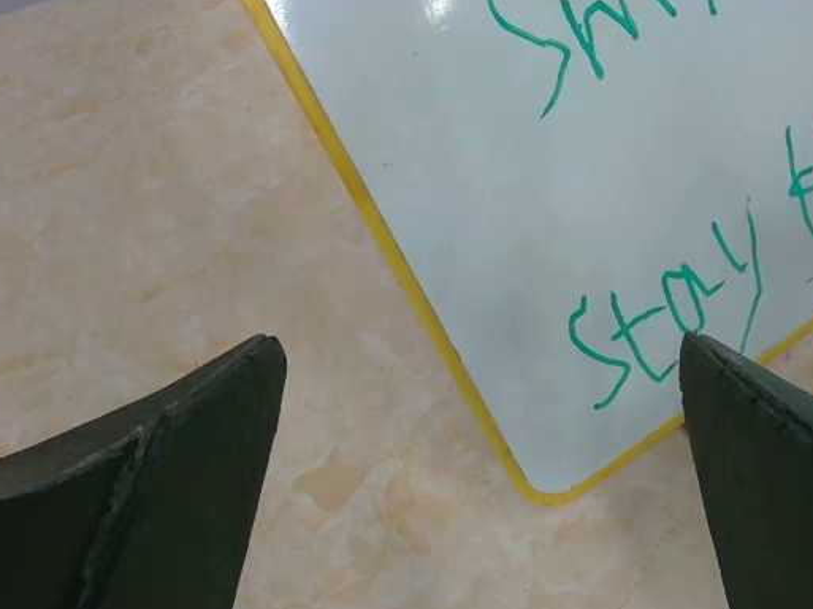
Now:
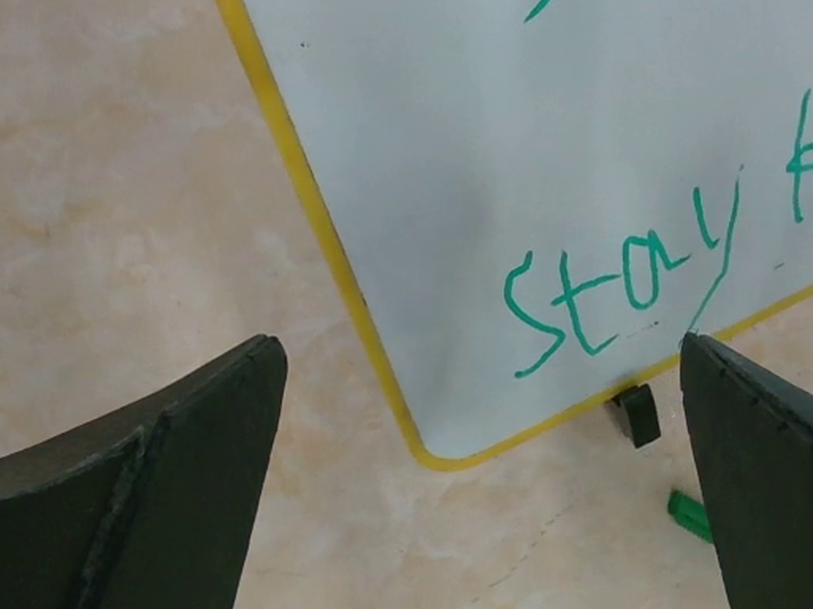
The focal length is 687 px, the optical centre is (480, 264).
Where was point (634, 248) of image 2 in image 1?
[672, 281]
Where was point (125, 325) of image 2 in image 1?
hidden
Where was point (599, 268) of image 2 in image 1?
[646, 303]
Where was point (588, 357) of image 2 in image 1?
[655, 384]
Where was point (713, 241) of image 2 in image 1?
[742, 266]
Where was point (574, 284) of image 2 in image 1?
[627, 319]
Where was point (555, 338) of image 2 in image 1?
[622, 370]
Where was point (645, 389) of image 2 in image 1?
hidden
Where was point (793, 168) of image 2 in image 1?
[795, 193]
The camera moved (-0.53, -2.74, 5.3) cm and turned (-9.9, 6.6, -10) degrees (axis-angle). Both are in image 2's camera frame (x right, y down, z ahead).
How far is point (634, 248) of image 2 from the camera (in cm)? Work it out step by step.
Match in image 1: (672, 281)
Lens distortion: small
With the camera's turn undone = (672, 281) rotated by (9.9, -6.6, 10) degrees = (595, 189)
Disparity in y = 189 - 248 = -59 px
Pixels from centre = 189 - 264 = -75 px
Depth = (focal length × move down - pixels from centre × move ahead) / disparity = (687 × (-2.74) - (-75) × 5.3) / (-59) = (-1882.38 - (-397.5)) / (-59) = -1484.88 / (-59) = 25.2 cm
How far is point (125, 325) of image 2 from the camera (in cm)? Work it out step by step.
Match in image 1: hidden, so can't triangulate
Depth ≈ 31.3 cm
